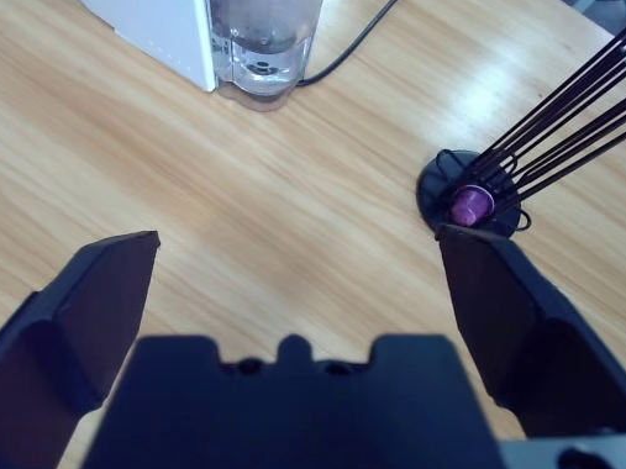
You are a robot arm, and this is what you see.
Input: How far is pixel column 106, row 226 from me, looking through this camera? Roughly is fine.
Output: 323 millimetres
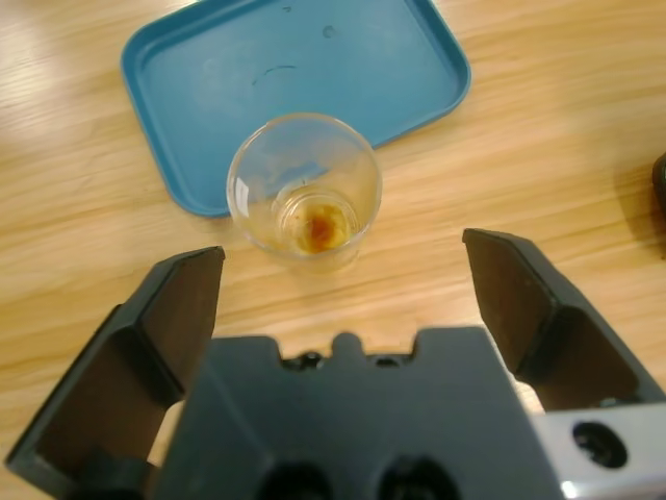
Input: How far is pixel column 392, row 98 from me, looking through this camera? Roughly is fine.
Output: 236 millimetres
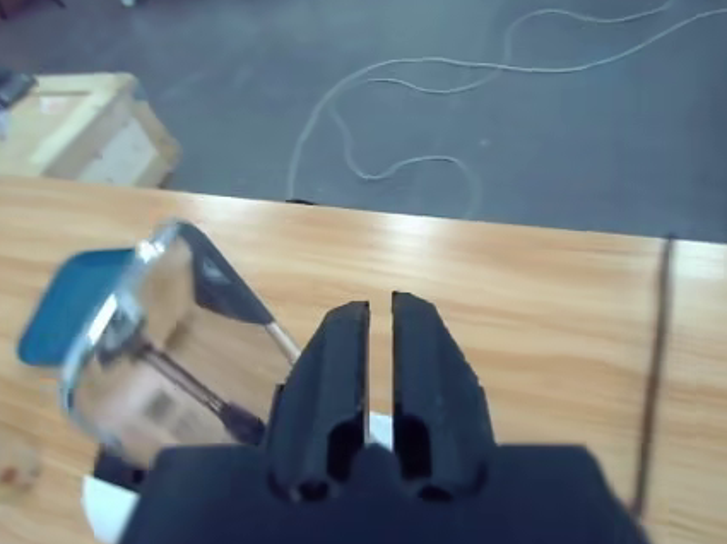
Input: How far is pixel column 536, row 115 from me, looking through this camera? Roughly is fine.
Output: 1836 millimetres
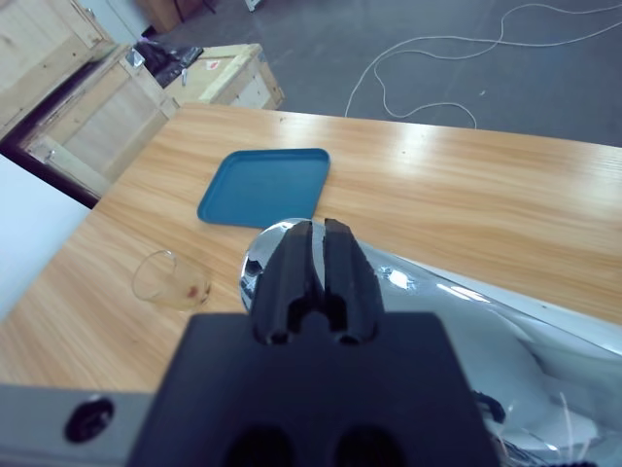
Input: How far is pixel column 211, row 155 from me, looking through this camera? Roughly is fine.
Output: 570 millimetres
